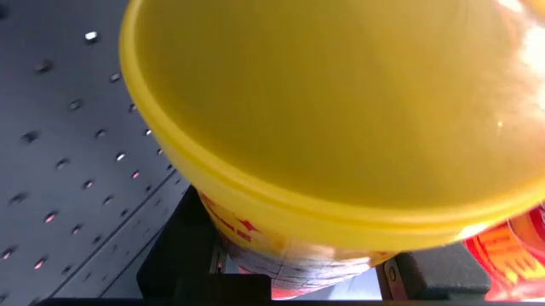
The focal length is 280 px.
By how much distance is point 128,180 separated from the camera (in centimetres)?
20.0

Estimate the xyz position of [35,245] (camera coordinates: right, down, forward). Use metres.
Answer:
(-0.136, 0.051, 0.162)

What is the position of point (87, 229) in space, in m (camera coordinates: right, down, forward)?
(-0.125, 0.050, 0.190)

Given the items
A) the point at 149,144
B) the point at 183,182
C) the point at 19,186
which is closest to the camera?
the point at 19,186

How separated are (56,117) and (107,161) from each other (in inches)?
1.77

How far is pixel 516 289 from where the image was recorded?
186 mm

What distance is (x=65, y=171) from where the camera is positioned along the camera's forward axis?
0.509ft

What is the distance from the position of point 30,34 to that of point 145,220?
0.17m

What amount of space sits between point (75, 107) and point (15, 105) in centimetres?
2.6

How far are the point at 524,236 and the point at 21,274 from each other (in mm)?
321

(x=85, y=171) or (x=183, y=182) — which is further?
(x=183, y=182)

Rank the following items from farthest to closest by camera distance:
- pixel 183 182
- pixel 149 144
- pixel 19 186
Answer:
pixel 183 182 > pixel 149 144 > pixel 19 186

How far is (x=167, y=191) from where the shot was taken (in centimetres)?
24.9

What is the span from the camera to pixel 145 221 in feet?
0.80

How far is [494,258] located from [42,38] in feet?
0.94

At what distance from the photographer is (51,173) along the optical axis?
14.9cm

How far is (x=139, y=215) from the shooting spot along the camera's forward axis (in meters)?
0.23

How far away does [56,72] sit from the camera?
5.01 inches

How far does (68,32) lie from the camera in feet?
0.41

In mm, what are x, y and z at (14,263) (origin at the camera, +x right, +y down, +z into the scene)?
(-143, 60, 157)

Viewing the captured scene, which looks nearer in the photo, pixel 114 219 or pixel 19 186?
pixel 19 186

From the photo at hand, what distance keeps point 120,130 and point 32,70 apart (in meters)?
0.06
